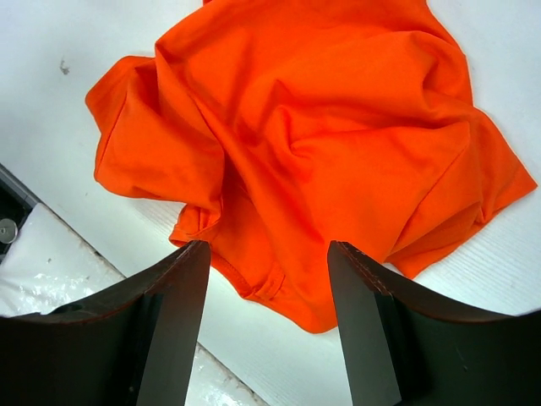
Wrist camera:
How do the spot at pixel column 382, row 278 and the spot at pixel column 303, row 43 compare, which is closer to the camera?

spot at pixel column 382, row 278

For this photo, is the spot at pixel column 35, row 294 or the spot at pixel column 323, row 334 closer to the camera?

spot at pixel column 323, row 334

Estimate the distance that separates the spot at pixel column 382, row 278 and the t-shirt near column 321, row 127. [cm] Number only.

22.3

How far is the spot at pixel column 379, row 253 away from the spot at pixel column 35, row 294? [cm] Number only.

38.2

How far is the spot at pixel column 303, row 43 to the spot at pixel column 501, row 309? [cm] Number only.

28.3

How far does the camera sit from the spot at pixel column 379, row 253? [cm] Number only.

24.6

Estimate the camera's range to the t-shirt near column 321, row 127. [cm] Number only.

29.8

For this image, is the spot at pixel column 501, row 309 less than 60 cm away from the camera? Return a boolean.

True

